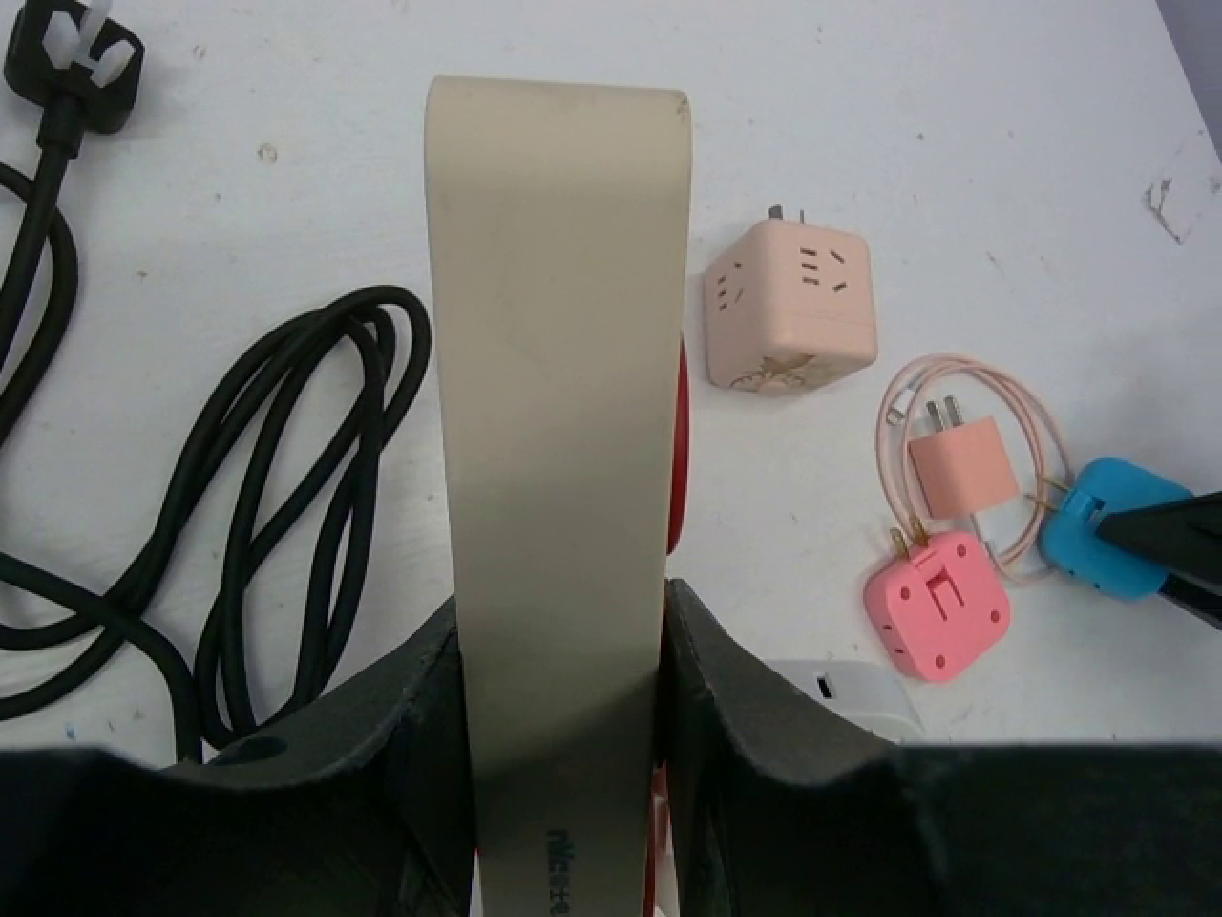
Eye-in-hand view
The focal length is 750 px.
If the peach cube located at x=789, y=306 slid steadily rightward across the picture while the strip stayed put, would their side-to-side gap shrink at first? No
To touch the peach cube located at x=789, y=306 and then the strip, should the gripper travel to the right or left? Left
